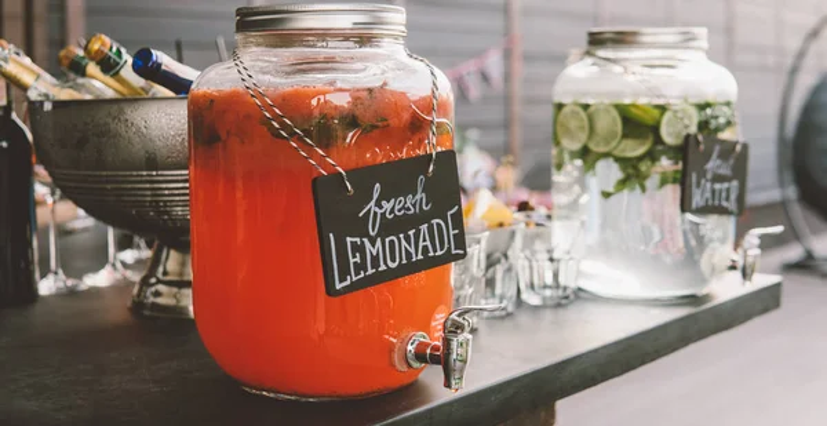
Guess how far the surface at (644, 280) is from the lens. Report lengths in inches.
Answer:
56.5 in
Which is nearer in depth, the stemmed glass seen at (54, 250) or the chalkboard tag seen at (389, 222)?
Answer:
The chalkboard tag
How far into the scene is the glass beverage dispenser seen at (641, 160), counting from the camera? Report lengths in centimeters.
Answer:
141.6 cm
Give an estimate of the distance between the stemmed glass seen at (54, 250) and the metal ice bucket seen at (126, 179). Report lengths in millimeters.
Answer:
258 mm
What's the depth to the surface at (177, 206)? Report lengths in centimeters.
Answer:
132.5 cm
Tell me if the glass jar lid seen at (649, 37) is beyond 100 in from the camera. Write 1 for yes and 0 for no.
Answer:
0
